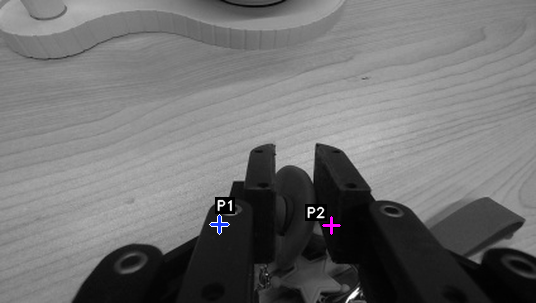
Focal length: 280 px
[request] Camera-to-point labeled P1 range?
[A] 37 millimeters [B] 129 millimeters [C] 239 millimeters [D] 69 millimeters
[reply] [D] 69 millimeters
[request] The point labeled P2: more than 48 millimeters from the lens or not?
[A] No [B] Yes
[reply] [B] Yes
